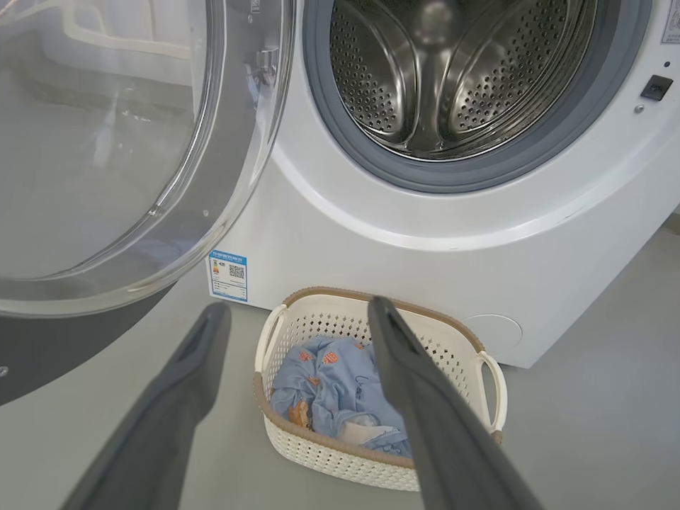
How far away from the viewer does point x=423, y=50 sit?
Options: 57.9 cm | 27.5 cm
57.9 cm
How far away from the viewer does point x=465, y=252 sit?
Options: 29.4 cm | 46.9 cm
46.9 cm
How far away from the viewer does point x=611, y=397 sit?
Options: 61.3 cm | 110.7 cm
61.3 cm
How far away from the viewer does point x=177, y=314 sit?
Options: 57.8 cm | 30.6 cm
57.8 cm
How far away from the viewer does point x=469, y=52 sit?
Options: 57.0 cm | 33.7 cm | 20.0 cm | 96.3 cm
57.0 cm
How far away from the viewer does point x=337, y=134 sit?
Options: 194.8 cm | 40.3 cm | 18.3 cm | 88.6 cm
40.3 cm
